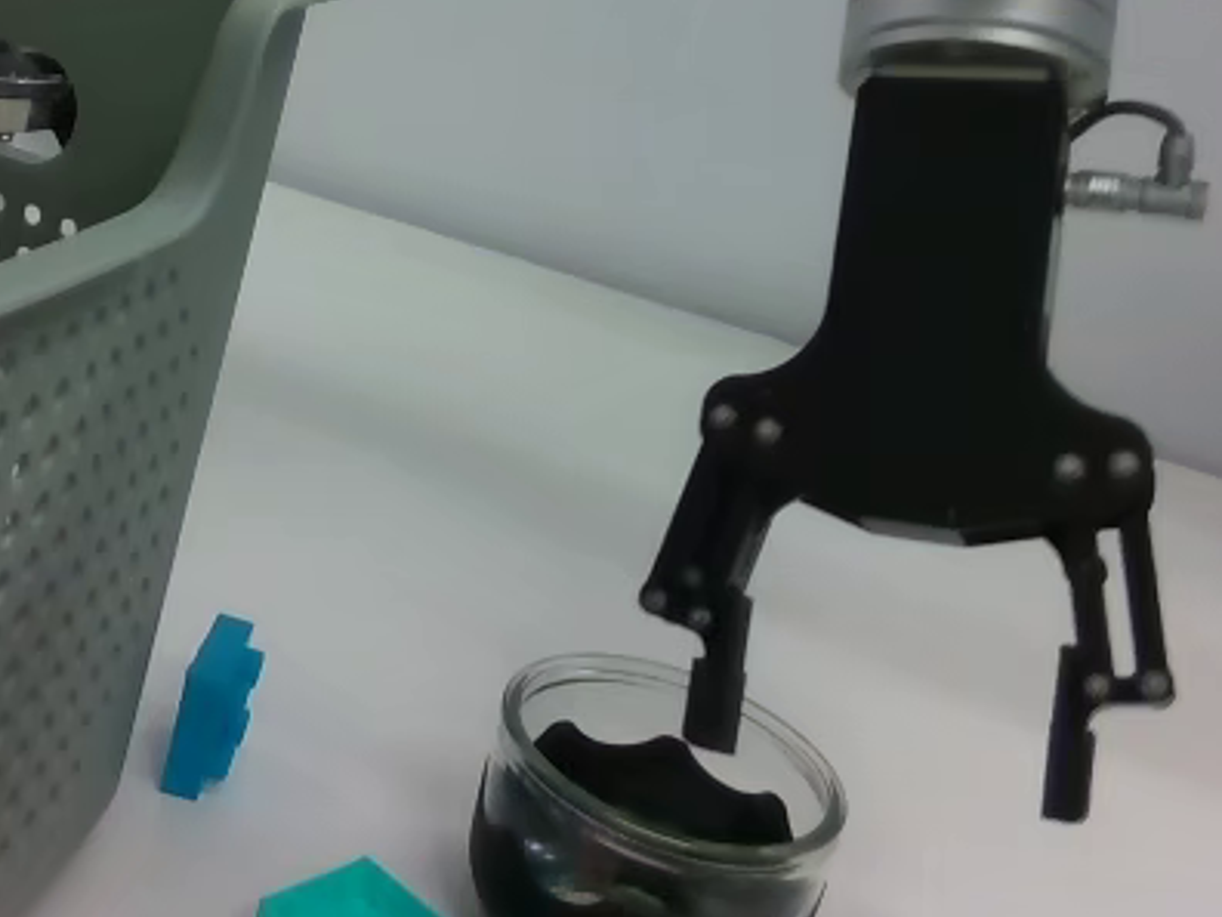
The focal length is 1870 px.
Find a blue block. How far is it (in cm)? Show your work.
Location: (208, 733)
Opposite edges: (192, 797), (239, 618)
Apparent span = √((239 - 192)² + (797 - 618)²) = 185 px
Actual span ≈ 4.2 cm
Distance = focal length × actual span / apparent span = 1870 × 4.2 / 185 = 42.5 cm
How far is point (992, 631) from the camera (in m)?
0.629
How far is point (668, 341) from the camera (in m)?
0.864
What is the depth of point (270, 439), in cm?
65.5
